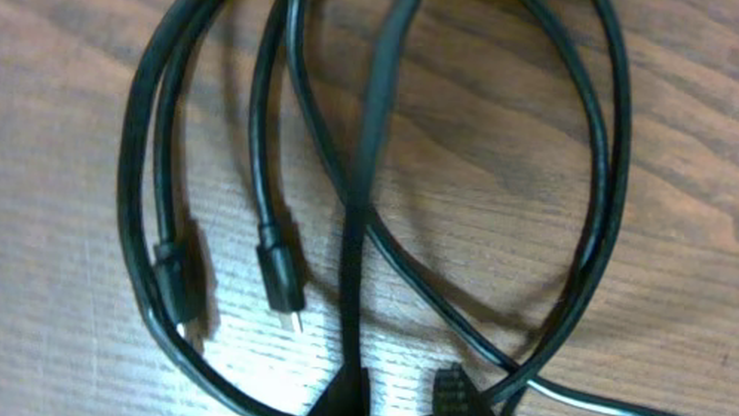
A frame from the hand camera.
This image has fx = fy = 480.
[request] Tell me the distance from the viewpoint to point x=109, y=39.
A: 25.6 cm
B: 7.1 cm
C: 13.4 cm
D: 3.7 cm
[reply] C
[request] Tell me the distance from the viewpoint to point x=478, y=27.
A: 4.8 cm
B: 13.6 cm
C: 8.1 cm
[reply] B
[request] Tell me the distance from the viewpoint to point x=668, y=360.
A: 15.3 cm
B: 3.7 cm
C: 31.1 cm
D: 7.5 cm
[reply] A
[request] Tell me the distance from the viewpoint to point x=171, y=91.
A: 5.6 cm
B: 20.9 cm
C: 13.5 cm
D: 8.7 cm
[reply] C
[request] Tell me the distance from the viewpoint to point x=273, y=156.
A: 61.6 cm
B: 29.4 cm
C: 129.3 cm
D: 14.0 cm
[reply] D
